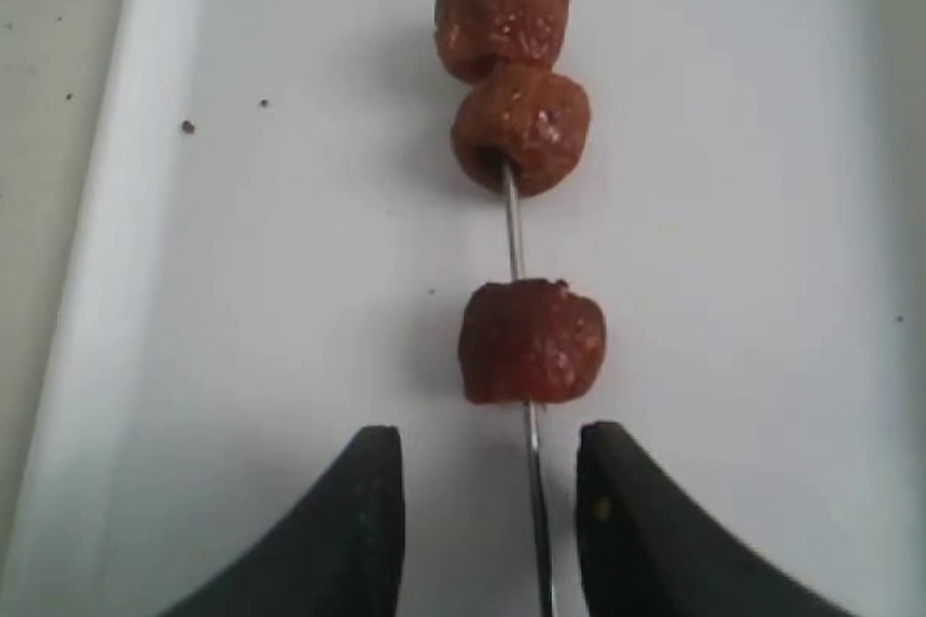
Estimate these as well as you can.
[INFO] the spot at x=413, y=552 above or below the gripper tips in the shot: Below
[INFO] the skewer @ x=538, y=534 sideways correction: Right: 7 mm
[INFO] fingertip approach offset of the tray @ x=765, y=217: 26 mm
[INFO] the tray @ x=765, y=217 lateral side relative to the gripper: Right
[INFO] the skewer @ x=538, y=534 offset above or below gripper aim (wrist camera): Down: 11 mm
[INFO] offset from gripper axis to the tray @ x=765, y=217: Right: 48 mm, then up: 35 mm
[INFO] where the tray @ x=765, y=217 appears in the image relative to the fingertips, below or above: Above
